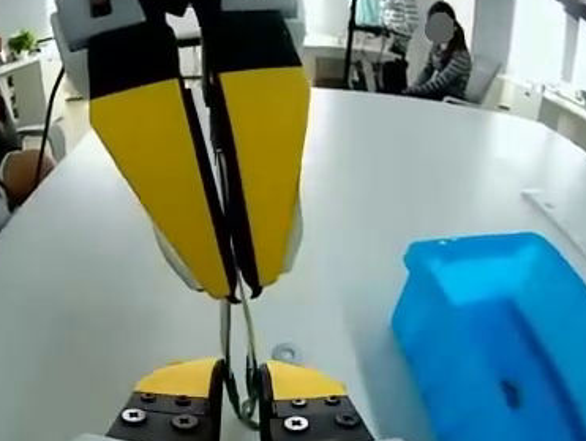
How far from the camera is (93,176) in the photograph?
0.295 m

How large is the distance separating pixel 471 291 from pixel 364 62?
7.222ft

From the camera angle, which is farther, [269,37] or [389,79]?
[389,79]

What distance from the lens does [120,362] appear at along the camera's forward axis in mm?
142

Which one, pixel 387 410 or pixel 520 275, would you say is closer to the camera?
pixel 387 410

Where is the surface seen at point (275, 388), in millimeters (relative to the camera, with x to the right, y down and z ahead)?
(-4, 50, 90)

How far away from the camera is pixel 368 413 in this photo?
0.137m

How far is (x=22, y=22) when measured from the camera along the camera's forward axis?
2714 mm

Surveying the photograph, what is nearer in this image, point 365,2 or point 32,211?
point 32,211

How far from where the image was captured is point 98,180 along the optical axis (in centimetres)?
28.7

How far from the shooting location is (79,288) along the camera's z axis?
17.6 cm

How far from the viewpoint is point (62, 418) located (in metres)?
0.107

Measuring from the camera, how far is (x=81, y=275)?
0.185 metres

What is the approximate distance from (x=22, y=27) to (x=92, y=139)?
468.0 centimetres

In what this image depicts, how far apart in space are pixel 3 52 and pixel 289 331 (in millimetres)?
4052

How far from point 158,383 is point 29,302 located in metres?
0.145

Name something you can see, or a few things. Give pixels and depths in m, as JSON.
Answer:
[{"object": "loose washer", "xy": [286, 353], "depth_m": 0.163}]

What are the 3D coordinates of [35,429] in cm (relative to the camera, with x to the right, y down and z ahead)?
(-11.4, 10.0, 9.7)
